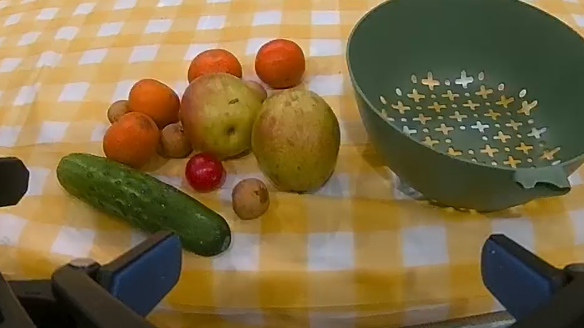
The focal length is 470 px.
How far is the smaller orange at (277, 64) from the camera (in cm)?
39.6
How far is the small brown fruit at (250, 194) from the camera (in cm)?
31.7
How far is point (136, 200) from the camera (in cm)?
28.4
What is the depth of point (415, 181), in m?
0.298
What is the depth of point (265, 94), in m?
0.394
